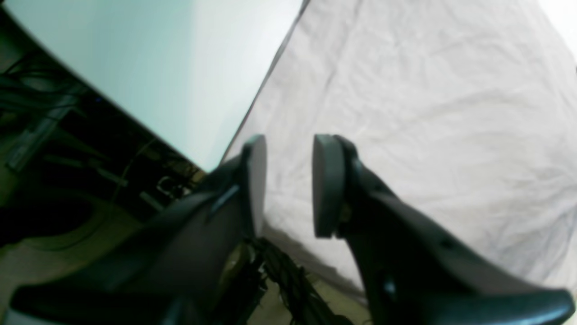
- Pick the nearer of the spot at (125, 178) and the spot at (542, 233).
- the spot at (542, 233)
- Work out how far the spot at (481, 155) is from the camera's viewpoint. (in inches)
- 11.2 inches
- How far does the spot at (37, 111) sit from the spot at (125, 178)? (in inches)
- 11.0 inches
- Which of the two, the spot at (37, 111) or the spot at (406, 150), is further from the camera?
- the spot at (37, 111)
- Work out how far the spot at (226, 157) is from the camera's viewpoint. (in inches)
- 8.0 inches
